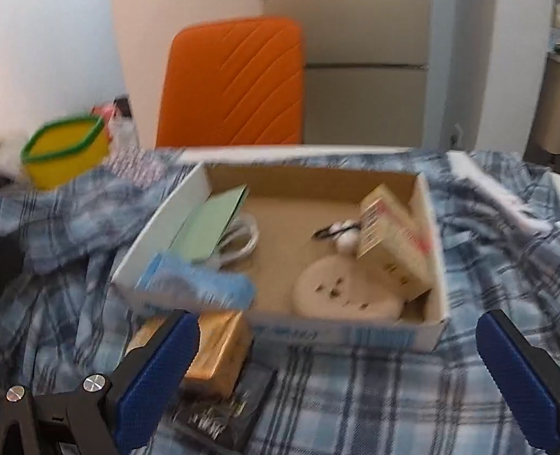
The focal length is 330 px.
If you measured from the camera, would pixel x=358, y=389 or pixel x=446, y=90 be closer? Answer: pixel x=358, y=389
What distance separates pixel x=523, y=30 from the camera? Answer: 76.8 cm
how much farther is pixel x=113, y=77 compared to pixel x=527, y=367 Answer: 283.5 cm
Is pixel x=116, y=383 less than 3.3 cm away from where the picture was taken? Answer: no
Tell me the distance from the viewpoint to pixel x=378, y=76. Answer: 94.4 cm
What's the as-the-crow-flies distance from pixel x=446, y=90 to pixel x=378, y=76? Answer: 69.3 cm
